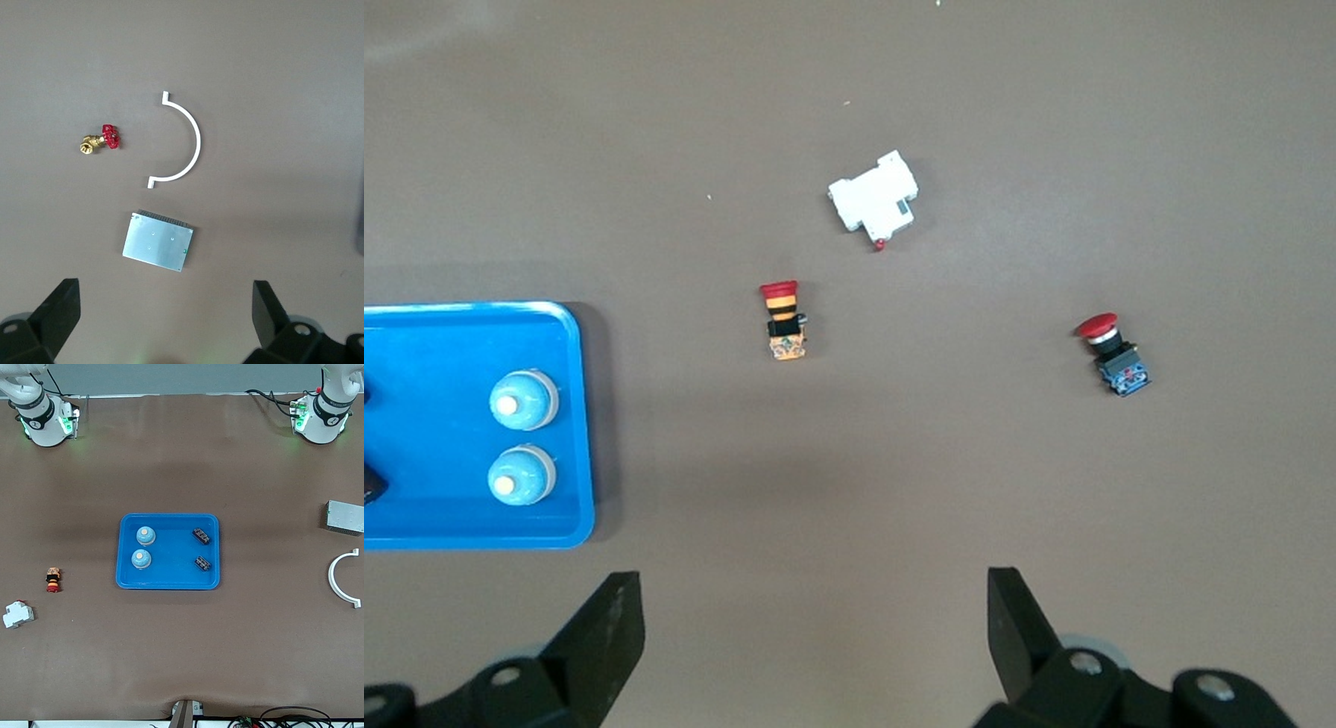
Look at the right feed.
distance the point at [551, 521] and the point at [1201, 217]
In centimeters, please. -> My estimate is 74.5 cm.
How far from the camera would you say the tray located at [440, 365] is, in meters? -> Maybe 0.635 m.
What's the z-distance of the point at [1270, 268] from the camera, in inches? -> It's roughly 22.5 in from the lens.
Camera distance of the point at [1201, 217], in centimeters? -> The camera is 57.1 cm from the point at [1201, 217].
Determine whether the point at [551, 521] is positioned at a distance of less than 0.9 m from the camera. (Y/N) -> Y
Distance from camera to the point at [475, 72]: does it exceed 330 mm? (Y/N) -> Y
